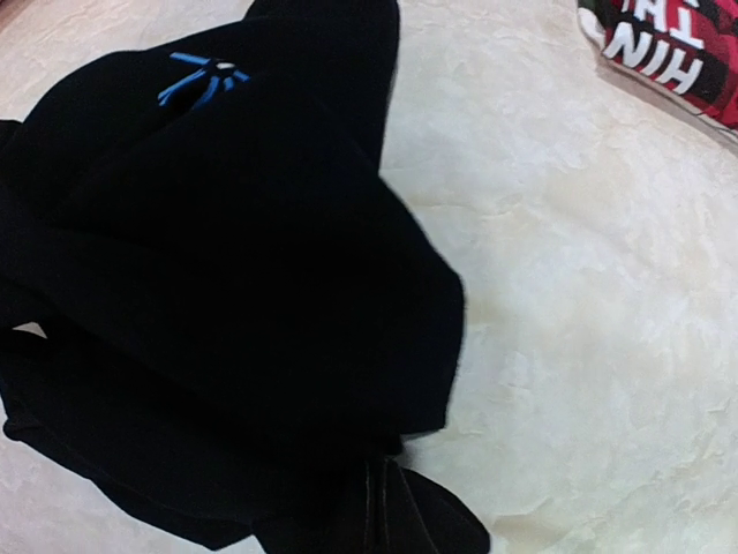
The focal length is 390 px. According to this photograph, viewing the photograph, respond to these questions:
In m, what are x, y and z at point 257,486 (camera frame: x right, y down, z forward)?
(-0.032, 0.059, 0.096)

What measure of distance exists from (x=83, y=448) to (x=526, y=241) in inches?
8.00

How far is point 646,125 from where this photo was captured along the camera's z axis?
0.740ft

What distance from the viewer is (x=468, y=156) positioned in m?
0.198

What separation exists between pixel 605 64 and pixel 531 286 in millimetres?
214

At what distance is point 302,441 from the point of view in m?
0.103

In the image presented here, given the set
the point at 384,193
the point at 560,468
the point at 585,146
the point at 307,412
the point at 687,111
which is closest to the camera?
the point at 307,412

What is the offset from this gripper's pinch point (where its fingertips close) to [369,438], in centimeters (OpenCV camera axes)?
(-0.2, -0.2, 2.3)

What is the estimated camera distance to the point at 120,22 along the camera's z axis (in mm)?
221

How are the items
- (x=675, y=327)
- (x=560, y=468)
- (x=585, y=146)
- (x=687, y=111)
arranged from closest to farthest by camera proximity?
(x=560, y=468) → (x=675, y=327) → (x=585, y=146) → (x=687, y=111)

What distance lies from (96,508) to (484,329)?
7.94 inches

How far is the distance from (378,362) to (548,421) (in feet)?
0.315

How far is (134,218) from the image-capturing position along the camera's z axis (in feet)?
0.315

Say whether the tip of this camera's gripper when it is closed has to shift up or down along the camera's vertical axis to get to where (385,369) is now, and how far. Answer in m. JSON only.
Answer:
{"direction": "up", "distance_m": 0.023}

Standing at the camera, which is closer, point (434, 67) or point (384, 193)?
point (384, 193)

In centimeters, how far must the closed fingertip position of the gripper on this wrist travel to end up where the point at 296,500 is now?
2.6

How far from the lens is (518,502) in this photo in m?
0.147

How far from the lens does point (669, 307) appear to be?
0.599 ft

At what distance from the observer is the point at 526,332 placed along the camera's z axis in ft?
0.563

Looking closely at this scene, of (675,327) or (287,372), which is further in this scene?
(675,327)

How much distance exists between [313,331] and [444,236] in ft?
0.303

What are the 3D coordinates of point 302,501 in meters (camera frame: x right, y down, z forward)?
(-0.020, 0.065, 0.099)

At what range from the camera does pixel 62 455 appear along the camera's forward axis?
10.6 cm

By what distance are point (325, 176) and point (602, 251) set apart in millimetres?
157

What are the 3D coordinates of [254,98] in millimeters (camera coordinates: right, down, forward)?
(-36, -54, 109)

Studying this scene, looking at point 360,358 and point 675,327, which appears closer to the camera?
point 360,358

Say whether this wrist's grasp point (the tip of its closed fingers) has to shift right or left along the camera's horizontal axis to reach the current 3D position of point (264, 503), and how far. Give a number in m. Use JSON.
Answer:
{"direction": "left", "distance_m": 0.032}
